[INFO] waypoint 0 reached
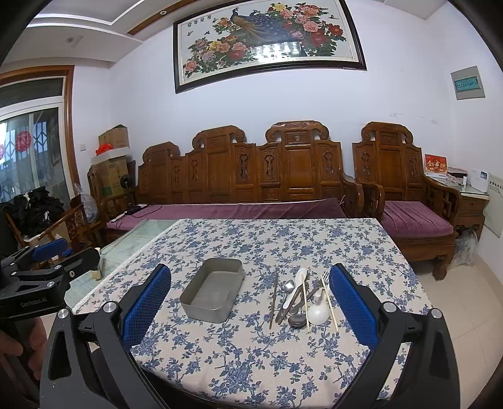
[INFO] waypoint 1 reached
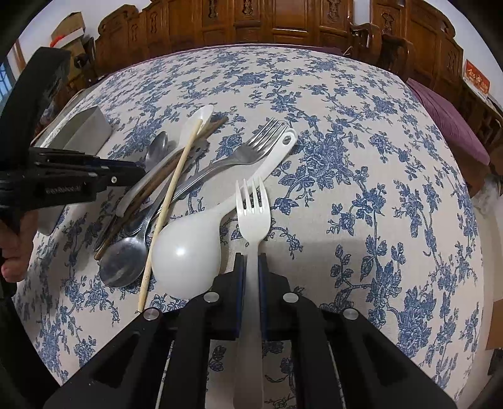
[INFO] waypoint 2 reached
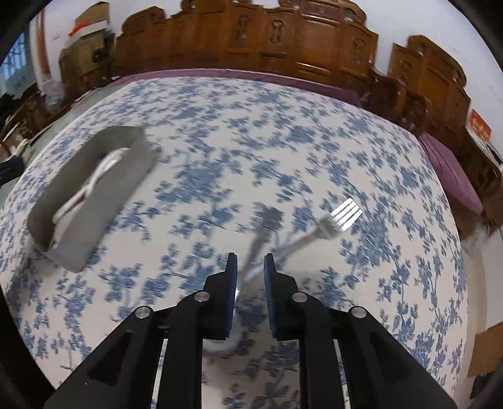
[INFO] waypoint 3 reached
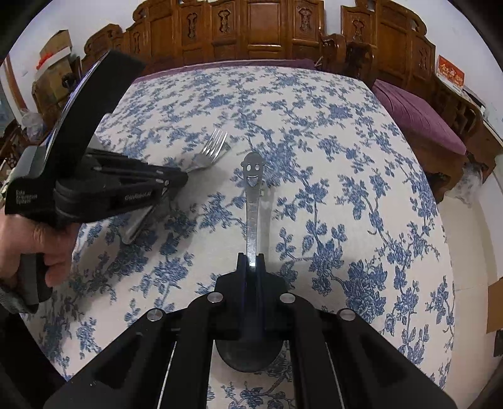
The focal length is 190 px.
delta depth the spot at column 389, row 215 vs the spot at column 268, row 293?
9.7 centimetres
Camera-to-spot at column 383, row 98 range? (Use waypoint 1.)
23.9 centimetres
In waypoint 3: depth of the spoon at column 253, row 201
14.7 centimetres
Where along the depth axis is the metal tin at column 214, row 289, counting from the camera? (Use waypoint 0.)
52.5 centimetres
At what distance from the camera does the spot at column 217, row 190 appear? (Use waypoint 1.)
16.2 centimetres
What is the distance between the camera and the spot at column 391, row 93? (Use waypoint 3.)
59.1 centimetres
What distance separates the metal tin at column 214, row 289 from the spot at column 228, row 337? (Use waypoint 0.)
17.7 centimetres
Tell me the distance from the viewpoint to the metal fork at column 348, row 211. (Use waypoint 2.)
22.0 centimetres
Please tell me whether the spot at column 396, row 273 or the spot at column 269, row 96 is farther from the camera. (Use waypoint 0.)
the spot at column 269, row 96
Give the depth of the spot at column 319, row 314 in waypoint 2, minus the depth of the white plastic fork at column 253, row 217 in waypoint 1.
-7.7 centimetres
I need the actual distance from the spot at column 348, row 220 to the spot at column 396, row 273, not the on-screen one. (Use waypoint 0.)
41.5 centimetres
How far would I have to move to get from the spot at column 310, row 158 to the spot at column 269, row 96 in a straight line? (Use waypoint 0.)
62.9 centimetres
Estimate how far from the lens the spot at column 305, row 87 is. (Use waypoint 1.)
24.8 centimetres
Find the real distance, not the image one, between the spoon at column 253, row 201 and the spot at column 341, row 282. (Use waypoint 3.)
10.3 centimetres
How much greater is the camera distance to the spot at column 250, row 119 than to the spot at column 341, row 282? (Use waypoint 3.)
13.6 centimetres
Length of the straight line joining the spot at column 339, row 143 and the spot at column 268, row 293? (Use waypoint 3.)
24.3 centimetres
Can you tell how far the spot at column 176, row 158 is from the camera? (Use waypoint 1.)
18.1 centimetres
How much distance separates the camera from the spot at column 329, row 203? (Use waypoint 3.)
19.1 centimetres
